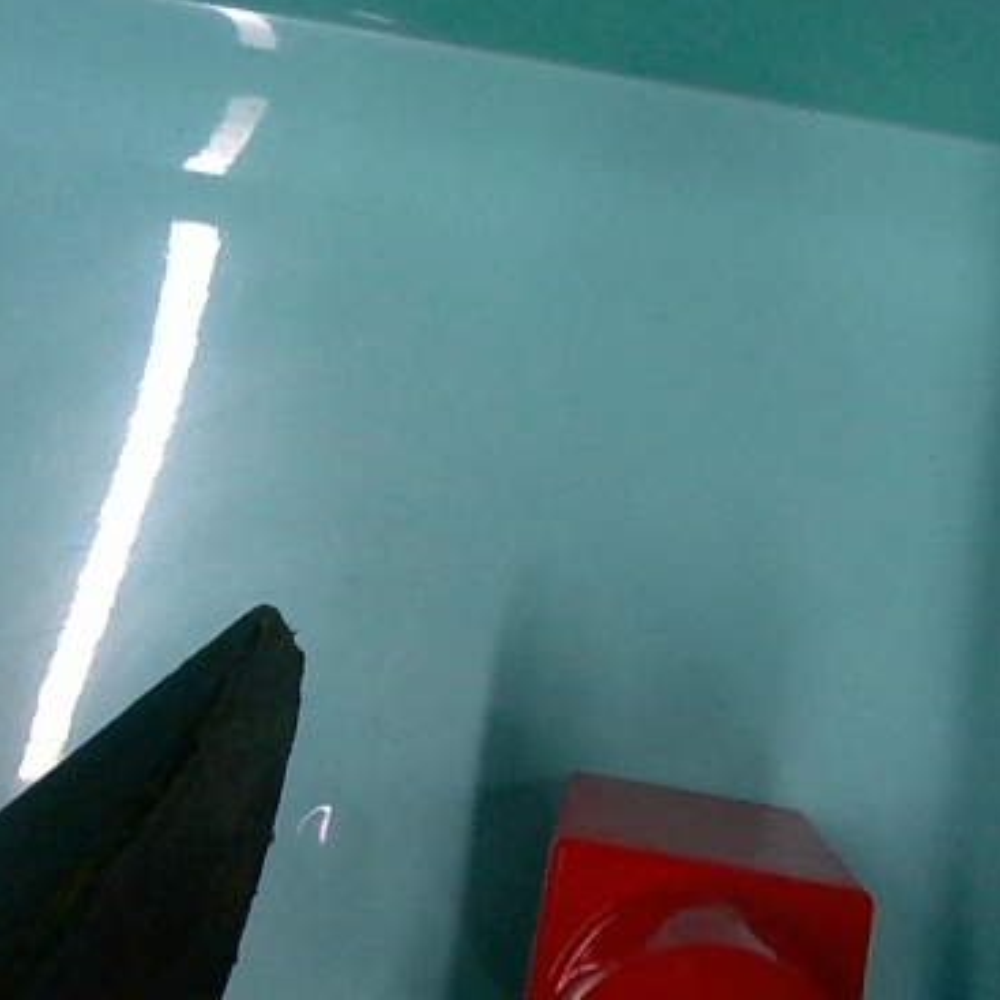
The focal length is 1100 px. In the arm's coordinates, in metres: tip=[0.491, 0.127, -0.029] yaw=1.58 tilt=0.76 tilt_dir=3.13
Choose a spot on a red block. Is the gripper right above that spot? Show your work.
Red block: pixel (698, 892)
Going straight down, the gripper lands at: (705, 625)
Error right in the picture ≈ -0.003 m
Error up in the picture ≈ -0.025 m
Picture right, in the arm's axes = (cos(yaw), sin(yaw)) = (cos(1.58), sin(1.58)) = (-0.009, 1.000)
Picture up, in the arm's axes = (-sin(yaw), cos(yaw)) = (-1.000, -0.009)
Move = error right × picture right + error up × picture up = -0.003 × (-0.009, 1.000) + (-0.025) × (-1.000, -0.009) = (0.025, -0.003) m
Goal = tip + move = (0.491, 0.127) + (0.025, -0.003) = (0.516, 0.124) m
Length of the move = √(0.025² + (-0.003)²) = 0.025 m
Lined up (within 0.02 m)? 0.025 ≥ 0.02, so no
